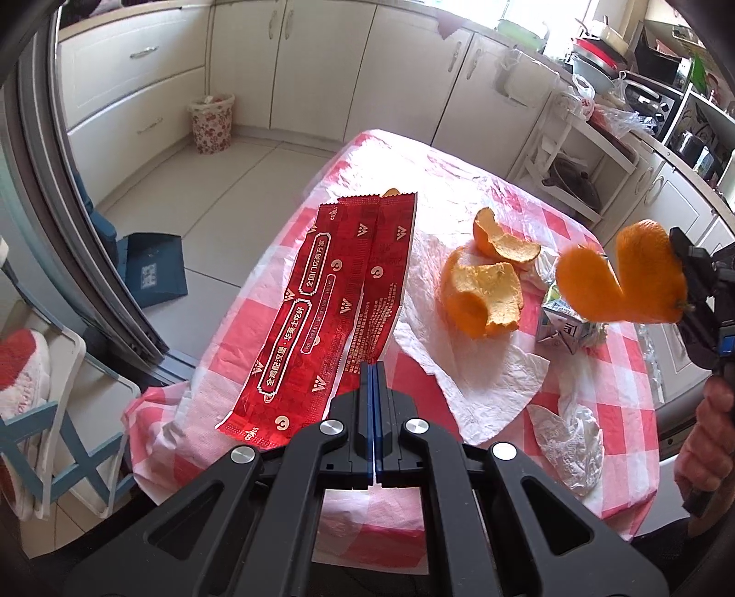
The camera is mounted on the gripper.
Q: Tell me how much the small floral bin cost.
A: I can't tell what the bin cost from a photo.
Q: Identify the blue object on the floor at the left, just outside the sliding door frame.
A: It looks like a blue dustpan.
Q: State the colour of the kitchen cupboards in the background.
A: The kitchen cupboards are white.
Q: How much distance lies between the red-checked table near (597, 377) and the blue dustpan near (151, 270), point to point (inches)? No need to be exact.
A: 37
